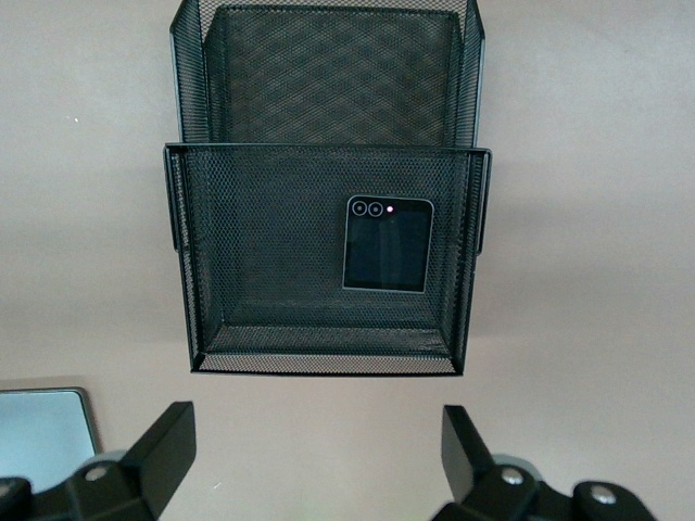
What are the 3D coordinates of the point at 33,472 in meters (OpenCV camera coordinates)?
(-0.446, 0.296, 0.586)

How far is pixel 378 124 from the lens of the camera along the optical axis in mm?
460

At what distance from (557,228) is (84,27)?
1.852 ft

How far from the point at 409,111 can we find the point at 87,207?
386mm

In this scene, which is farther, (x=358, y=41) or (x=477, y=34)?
(x=358, y=41)

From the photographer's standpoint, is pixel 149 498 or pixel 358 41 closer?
pixel 149 498

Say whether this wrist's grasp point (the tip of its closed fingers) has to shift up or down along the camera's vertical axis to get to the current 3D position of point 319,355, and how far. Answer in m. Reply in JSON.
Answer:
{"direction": "down", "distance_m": 0.029}

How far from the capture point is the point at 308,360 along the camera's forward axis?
390 mm

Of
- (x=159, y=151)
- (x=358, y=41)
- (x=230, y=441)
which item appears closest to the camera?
(x=358, y=41)

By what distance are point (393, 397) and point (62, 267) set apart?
447 mm

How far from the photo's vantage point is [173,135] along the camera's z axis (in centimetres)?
46.3

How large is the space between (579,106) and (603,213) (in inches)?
4.99

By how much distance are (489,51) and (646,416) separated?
0.523 metres

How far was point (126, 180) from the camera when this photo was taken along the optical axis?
47.7cm

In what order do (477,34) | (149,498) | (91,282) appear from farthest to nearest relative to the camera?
(91,282)
(477,34)
(149,498)

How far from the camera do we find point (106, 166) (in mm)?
472

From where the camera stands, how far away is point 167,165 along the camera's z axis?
0.332 meters

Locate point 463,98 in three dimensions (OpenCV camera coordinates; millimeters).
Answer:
(103, -150, 381)

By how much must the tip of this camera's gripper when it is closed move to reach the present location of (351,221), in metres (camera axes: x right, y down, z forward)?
(0.012, -0.094, 0.193)

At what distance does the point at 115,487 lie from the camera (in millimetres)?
102

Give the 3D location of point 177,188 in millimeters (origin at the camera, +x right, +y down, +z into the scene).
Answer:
(-141, -61, 343)

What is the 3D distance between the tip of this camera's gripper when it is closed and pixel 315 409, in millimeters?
427

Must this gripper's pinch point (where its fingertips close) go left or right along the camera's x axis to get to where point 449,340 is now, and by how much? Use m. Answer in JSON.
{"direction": "right", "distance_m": 0.106}

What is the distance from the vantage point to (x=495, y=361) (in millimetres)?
547

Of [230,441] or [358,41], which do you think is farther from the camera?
[230,441]

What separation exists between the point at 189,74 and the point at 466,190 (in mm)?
254

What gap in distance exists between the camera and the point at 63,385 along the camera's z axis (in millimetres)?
553
